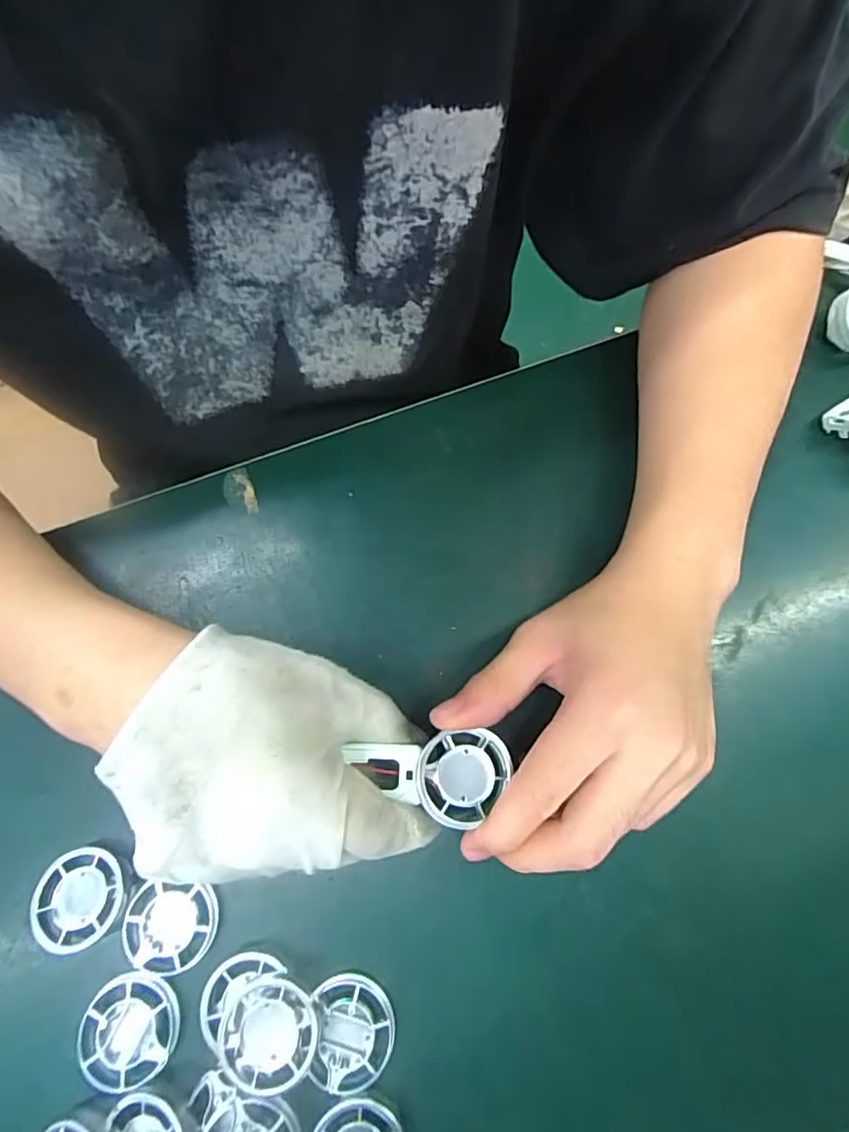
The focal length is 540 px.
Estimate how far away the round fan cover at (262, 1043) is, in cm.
22.0
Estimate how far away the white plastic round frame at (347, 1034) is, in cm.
22.5
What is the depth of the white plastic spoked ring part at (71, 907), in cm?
24.0
